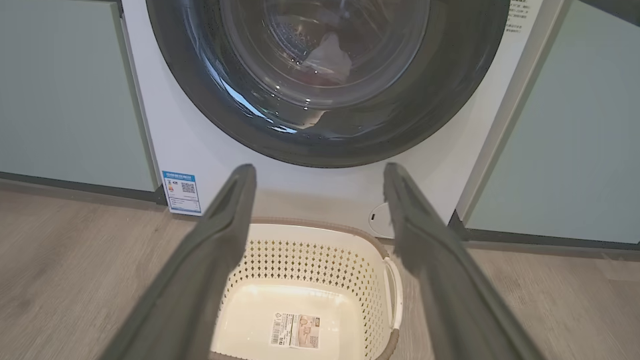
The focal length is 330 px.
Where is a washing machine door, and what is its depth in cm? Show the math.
Position in the image: (172, 38)
Endpoints: (155, 36), (501, 36)
Apparent span = 501 - 155 = 346 px
Actual span ~ 48.1 cm
Distance from the camera = focal length * actual span / apparent span = 330 * 48.1 / 346 = 45.9 cm
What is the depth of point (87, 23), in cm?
49.8
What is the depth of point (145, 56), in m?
0.516
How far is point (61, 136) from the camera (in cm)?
62.9
